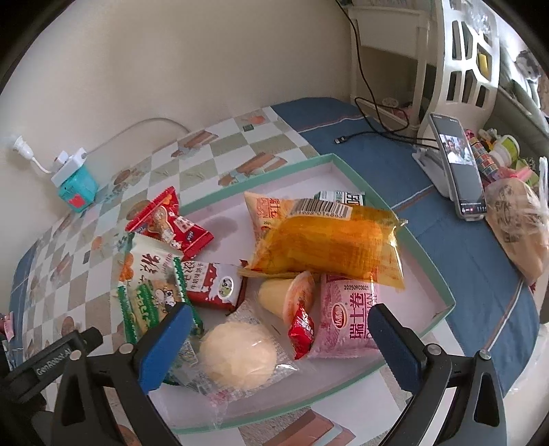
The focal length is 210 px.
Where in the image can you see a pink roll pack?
(347, 319)

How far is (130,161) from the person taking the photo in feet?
1.298

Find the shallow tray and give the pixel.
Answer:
(443, 278)

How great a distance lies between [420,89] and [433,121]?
14.8 cm

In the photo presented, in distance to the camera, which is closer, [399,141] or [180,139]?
[399,141]

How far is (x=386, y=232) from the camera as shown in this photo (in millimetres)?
128

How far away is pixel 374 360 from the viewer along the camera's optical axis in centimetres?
14.8

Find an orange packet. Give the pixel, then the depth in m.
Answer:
(329, 247), 0.140 m

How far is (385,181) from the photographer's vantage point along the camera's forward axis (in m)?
0.264

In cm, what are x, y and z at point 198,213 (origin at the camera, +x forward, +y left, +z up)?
(24.8, 10.0, 3.5)

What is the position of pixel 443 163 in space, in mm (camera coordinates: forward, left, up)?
(215, -233, 111)

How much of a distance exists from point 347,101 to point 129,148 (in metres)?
0.600

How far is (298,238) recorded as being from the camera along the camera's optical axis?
148 mm

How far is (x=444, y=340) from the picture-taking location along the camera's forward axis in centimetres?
14.4

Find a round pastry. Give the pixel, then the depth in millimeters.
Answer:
(238,357), 120 millimeters

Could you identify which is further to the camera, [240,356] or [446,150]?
[446,150]

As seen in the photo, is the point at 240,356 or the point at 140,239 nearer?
the point at 240,356

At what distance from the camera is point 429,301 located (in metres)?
0.167

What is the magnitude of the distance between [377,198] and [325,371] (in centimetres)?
18.2

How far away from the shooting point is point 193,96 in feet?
1.177

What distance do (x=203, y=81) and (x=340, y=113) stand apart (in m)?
0.312
